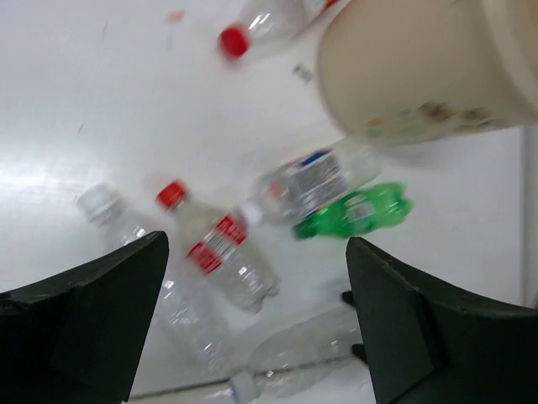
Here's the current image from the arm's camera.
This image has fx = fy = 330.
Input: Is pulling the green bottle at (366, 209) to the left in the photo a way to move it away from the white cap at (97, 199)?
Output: No
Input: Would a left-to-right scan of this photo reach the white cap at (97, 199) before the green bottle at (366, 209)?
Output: Yes
